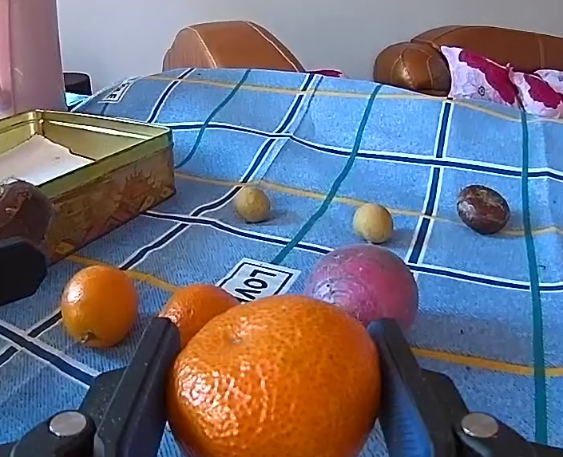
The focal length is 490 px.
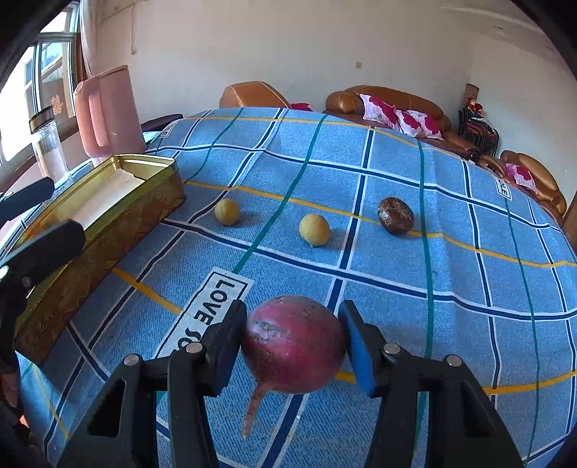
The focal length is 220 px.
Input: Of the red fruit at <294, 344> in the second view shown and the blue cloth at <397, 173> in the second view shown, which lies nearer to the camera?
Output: the red fruit
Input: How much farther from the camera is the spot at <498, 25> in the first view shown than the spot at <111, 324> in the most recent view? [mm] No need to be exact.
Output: 2722 mm
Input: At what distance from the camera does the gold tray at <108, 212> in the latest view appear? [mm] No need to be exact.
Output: 150 mm
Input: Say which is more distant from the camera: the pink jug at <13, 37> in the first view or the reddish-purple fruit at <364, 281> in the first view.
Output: the pink jug
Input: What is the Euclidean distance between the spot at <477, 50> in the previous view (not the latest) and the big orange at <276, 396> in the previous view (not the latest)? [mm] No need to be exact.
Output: 2969 mm
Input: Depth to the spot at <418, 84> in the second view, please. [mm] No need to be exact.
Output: 2132 mm
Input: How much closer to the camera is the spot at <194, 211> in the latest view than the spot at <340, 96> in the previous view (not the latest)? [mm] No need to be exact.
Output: 264 mm
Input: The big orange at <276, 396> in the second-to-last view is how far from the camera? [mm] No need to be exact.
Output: 86 mm
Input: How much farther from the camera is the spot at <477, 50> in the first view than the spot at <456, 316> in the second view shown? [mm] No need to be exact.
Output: 2461 mm
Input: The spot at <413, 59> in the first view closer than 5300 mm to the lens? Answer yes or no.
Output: yes
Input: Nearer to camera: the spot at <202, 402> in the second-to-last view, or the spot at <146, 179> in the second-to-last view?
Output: the spot at <202, 402> in the second-to-last view
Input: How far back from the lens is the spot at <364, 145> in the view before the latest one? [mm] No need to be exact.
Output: 443 mm
